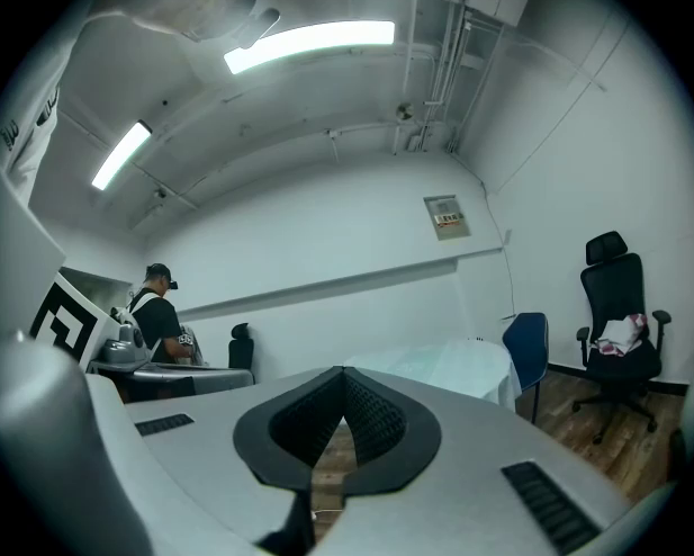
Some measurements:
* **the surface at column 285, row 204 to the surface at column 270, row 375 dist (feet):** 6.3
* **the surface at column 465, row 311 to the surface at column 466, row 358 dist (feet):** 3.5
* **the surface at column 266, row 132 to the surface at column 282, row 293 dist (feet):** 6.0
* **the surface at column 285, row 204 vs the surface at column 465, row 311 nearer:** surface at column 465, row 311
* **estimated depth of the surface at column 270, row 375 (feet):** 5.2
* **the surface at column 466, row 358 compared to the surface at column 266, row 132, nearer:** surface at column 466, row 358
